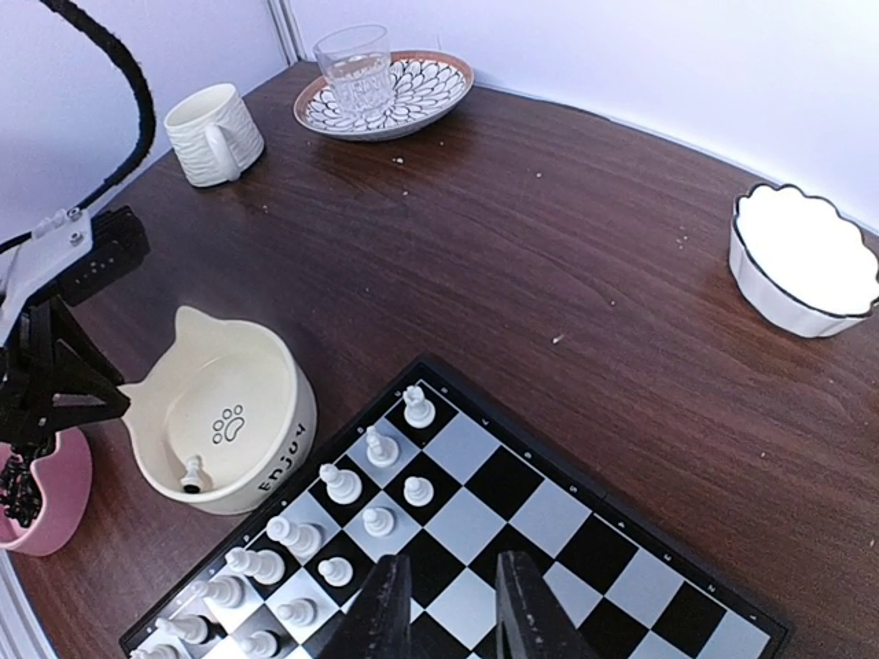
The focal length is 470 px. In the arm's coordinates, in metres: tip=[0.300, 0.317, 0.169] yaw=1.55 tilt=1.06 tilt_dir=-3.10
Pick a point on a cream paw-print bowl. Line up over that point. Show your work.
Cream paw-print bowl: at (227, 398)
Going straight down, the gripper lands at: (487, 604)
Gap right in the picture ~ -0.172 m
Gap up in the picture ~ 0.127 m
Picture right, in the arm's axes = (cos(yaw), sin(yaw)) = (cos(1.55), sin(1.55)) = (0.021, 1.000)
Picture up, in the arm's axes = (-sin(yaw), cos(yaw)) = (-1.000, 0.021)
Move = gap right * picture right + gap up * picture up = -0.172 * (0.021, 1.000) + 0.127 * (-1.000, 0.021) = (-0.131, -0.169) m
Goal = tip + move = (0.300, 0.317) + (-0.131, -0.169) = (0.169, 0.148) m
Distance to move = sqrt((-0.131)**2 + (-0.169)**2) = 0.214 m
Already lined up (within 0.02 m)? 0.214 >= 0.02, so no
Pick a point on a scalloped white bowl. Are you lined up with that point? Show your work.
Scalloped white bowl: at (801, 261)
Going straight down, the gripper lands at: (487, 604)
Gap right in the picture ~ 0.280 m
Gap up in the picture ~ 0.215 m
Picture right, in the arm's axes = (cos(yaw), sin(yaw)) = (cos(1.55), sin(1.55)) = (0.021, 1.000)
Picture up, in the arm's axes = (-sin(yaw), cos(yaw)) = (-1.000, 0.021)
Move = gap right * picture right + gap up * picture up = 0.280 * (0.021, 1.000) + 0.215 * (-1.000, 0.021) = (-0.209, 0.285) m
Goal = tip + move = (0.300, 0.317) + (-0.209, 0.285) = (0.091, 0.602) m
Distance to move = sqrt((-0.209)**2 + 0.285**2) = 0.353 m
Lined up (within 0.02 m)? 0.353 >= 0.02, so no
